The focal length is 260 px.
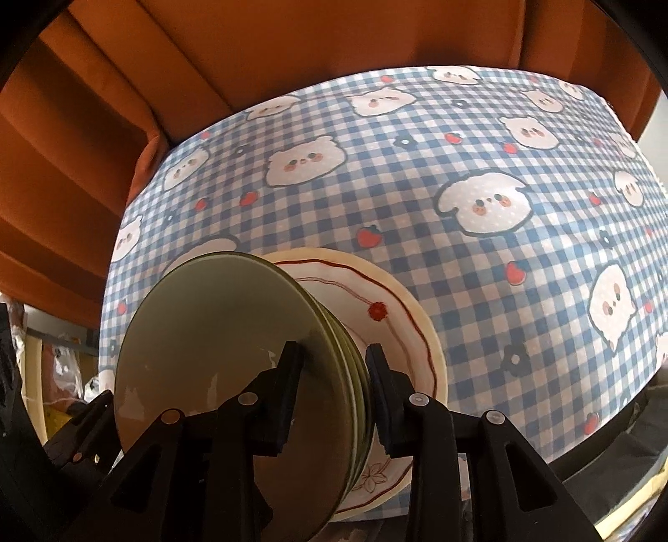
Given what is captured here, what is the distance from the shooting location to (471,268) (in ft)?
0.660

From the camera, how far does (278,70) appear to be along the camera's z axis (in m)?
0.314

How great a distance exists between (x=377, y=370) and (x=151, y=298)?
11.2 cm

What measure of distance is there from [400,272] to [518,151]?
0.241 metres

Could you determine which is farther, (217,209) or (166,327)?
(217,209)

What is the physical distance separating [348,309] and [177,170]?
0.402m

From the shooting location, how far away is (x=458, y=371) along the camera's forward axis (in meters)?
0.178

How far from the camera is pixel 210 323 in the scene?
122 millimetres

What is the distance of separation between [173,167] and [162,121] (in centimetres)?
9.9

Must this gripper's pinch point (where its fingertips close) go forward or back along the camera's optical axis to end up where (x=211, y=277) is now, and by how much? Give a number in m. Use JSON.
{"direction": "back", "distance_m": 0.022}

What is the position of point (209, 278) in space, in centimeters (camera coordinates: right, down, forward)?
(-5.6, -0.4, 10.8)

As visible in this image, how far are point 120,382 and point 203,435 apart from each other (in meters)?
0.083

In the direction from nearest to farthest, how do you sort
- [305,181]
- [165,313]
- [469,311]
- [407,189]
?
[165,313] → [469,311] → [407,189] → [305,181]

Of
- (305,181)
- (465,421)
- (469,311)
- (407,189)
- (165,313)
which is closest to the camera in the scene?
(465,421)

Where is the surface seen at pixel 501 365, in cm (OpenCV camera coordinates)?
(13.9, 6.5, 17.0)

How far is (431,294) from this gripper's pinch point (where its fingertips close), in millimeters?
113

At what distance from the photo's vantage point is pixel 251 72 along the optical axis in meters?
0.305

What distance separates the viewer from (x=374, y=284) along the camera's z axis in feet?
0.522

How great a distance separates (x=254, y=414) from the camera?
0.224ft

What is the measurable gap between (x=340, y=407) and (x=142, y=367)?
0.114 metres

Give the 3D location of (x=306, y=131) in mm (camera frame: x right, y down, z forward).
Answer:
(-35, -215, 309)

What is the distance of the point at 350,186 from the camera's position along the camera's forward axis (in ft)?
0.843

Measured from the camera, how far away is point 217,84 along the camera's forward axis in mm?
306

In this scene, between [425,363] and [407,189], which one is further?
[407,189]

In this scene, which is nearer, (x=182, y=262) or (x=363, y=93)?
(x=182, y=262)

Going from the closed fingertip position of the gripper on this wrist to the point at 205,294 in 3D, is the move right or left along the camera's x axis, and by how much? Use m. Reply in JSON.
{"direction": "left", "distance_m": 0.062}

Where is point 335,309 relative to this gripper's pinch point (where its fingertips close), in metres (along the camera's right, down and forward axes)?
(0.001, -0.021, 0.041)
